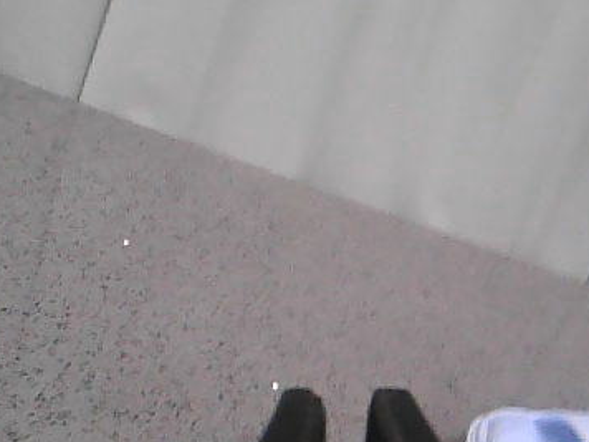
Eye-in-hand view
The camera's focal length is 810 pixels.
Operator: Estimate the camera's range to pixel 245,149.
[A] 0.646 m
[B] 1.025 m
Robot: [A]
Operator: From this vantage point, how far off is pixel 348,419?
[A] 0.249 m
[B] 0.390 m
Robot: [B]
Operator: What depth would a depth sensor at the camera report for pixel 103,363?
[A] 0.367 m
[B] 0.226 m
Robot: [A]
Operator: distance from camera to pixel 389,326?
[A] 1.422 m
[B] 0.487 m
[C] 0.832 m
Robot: [B]
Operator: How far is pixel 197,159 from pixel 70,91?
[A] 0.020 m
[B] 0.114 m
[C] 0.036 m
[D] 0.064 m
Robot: [B]
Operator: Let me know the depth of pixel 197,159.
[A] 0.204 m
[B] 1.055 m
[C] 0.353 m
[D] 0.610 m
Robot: [D]
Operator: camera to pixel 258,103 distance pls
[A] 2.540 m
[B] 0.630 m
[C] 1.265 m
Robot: [B]
